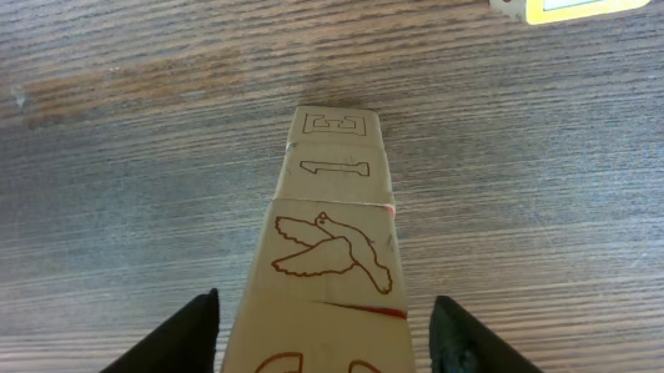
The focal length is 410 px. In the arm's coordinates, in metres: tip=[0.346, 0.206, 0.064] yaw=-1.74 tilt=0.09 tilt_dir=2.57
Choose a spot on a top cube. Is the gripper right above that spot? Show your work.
Top cube: at (323, 125)
Spot straight below the gripper: (331, 161)
Error right in the picture ≈ -0.003 m
Error up in the picture ≈ 0.023 m
Picture right, in the arm's axes = (cos(yaw), sin(yaw)) = (cos(-1.74), sin(-1.74)) = (-0.168, -0.986)
Picture up, in the arm's axes = (-sin(yaw), cos(yaw)) = (0.986, -0.168)
Move = error right · picture right + error up · picture up = -0.003 · (-0.168, -0.986) + 0.023 · (0.986, -0.168) = (0.023, -0.001) m
New position = tip + move = (0.346, 0.206) + (0.023, -0.001) = (0.369, 0.205) m
Length of the move = √(0.023² + (-0.001)²) = 0.023 m
Lined up (within 0.02 m)? 0.023 ≥ 0.02, so no
